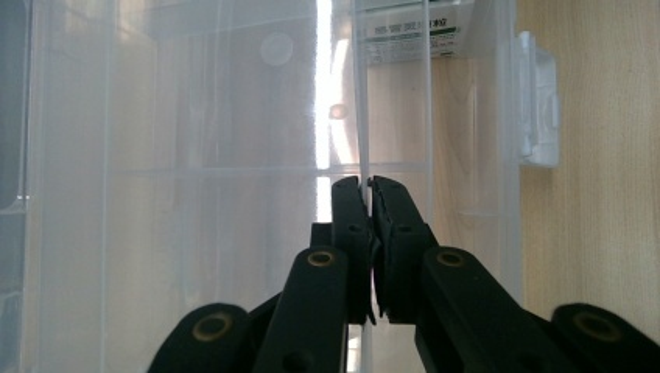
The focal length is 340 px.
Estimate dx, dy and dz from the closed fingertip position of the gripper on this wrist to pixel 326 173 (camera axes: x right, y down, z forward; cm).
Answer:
(-1.3, -1.8, 17.1)

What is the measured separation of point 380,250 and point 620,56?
264mm

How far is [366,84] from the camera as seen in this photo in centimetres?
27.9

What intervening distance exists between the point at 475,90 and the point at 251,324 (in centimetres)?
25.7

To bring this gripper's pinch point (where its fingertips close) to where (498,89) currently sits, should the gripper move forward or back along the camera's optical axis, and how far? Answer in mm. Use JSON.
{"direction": "forward", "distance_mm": 64}

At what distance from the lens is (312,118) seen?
290 millimetres

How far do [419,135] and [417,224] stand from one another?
7.79 inches

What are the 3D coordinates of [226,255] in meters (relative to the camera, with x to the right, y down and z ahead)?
(-0.096, 0.065, 0.312)

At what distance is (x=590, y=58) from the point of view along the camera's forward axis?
0.794 feet

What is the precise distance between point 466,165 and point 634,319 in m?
0.152

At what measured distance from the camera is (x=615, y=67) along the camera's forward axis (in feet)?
0.779

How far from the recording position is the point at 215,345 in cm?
5.5

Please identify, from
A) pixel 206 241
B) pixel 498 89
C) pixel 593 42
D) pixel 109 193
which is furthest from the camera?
pixel 109 193

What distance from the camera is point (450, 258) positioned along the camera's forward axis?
7.6cm

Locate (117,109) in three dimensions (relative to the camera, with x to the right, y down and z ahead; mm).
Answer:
(-218, -78, 343)

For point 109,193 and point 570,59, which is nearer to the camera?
point 570,59

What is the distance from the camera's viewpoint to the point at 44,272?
0.358 meters

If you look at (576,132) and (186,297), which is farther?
(186,297)

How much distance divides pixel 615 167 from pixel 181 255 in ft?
1.200

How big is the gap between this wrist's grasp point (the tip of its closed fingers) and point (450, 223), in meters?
0.173

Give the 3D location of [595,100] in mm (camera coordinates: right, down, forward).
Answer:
(190, -62, 240)

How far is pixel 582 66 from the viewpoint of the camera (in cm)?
24.3

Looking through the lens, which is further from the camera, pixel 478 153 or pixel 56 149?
pixel 56 149

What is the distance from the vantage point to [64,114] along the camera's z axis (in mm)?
350

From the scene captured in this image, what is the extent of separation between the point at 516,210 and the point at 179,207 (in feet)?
0.945

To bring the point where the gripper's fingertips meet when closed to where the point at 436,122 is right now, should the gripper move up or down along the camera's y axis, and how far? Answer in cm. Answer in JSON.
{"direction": "up", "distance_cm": 5.8}

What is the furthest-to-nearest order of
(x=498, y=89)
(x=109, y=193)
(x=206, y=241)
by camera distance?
(x=109, y=193), (x=206, y=241), (x=498, y=89)
